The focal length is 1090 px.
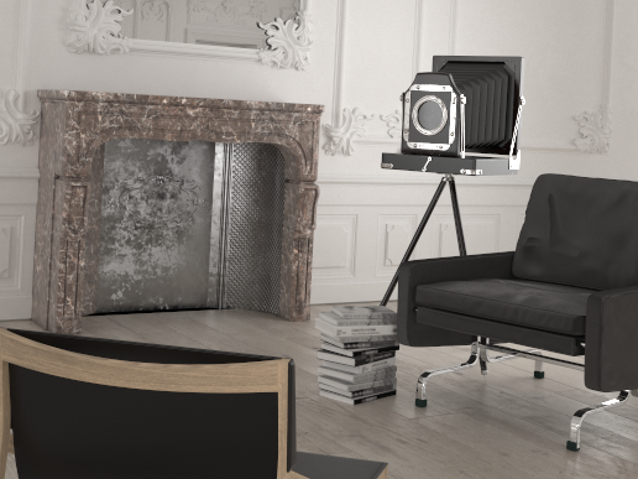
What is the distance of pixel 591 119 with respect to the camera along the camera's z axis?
7.88 meters

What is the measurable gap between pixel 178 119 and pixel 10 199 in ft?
3.25

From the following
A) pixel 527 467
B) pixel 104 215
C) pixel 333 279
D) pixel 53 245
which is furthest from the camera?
pixel 333 279

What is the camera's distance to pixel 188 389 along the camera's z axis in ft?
6.03

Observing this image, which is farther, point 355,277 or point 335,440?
point 355,277

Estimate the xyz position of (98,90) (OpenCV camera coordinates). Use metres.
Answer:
(-1.23, -0.82, 6.04)

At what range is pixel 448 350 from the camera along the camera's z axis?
5734 mm

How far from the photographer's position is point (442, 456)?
396cm

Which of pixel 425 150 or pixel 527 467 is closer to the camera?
pixel 527 467

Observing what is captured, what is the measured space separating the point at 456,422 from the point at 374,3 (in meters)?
3.32

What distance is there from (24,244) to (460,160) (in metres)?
2.44

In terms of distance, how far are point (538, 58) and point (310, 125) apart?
2.21m

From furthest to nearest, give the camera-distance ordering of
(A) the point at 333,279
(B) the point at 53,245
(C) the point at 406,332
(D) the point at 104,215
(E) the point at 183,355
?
1. (A) the point at 333,279
2. (D) the point at 104,215
3. (B) the point at 53,245
4. (C) the point at 406,332
5. (E) the point at 183,355

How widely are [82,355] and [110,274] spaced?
4523mm

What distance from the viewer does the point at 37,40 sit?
5.84 m

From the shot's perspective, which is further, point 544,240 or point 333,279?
point 333,279

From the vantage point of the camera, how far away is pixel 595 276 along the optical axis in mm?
4714

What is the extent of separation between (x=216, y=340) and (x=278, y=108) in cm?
133

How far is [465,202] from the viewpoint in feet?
24.2

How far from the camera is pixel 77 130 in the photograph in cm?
554

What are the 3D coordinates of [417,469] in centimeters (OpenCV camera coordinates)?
(33, 77, 380)

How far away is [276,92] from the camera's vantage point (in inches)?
260

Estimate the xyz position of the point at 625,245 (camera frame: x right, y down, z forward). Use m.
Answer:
(1.31, 0.03, 4.67)
